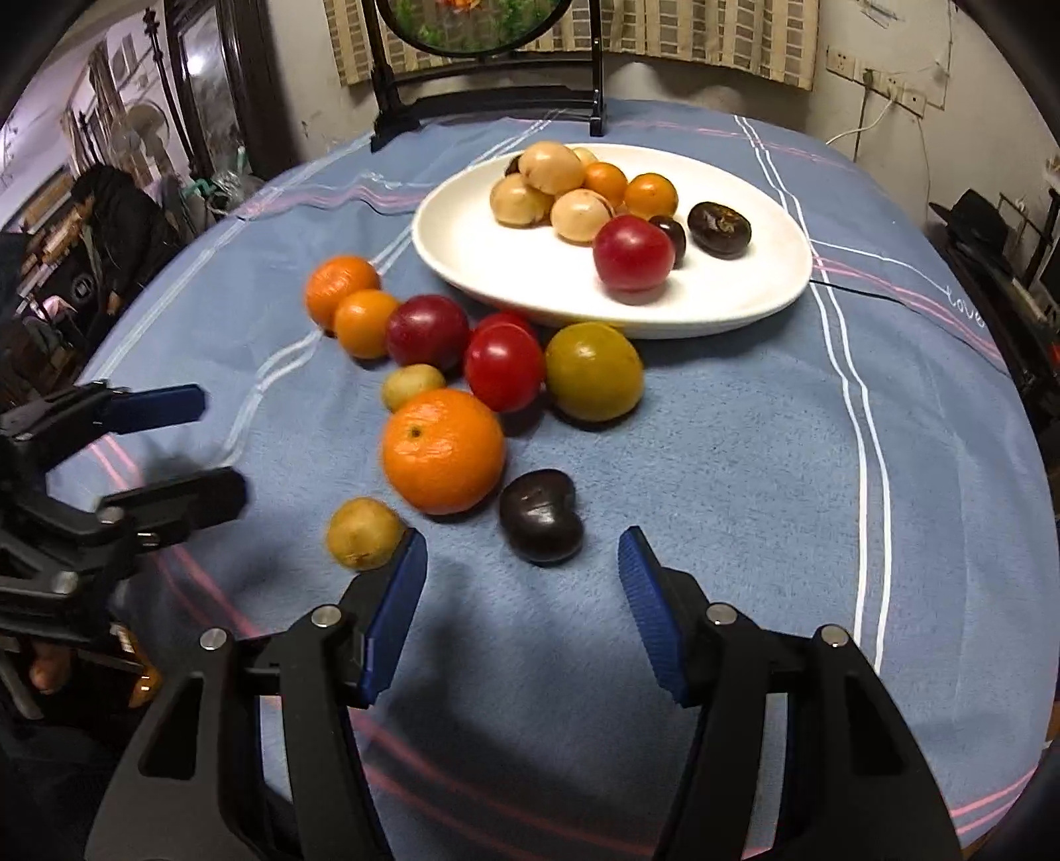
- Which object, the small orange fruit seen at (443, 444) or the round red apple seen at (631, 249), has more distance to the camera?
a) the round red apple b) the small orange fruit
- a) the round red apple
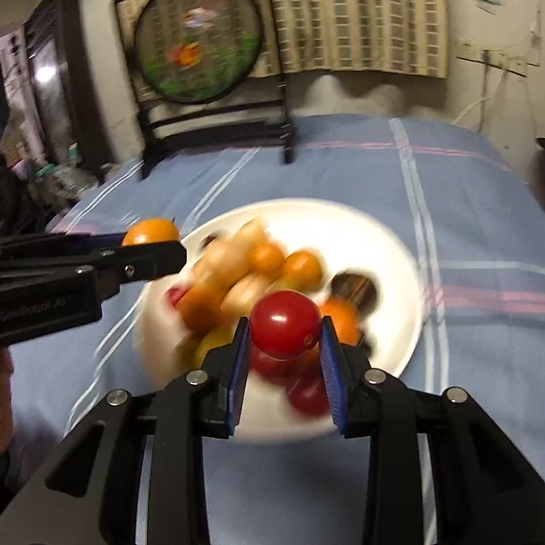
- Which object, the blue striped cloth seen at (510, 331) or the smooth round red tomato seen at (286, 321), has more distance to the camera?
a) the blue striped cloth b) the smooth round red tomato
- a) the blue striped cloth
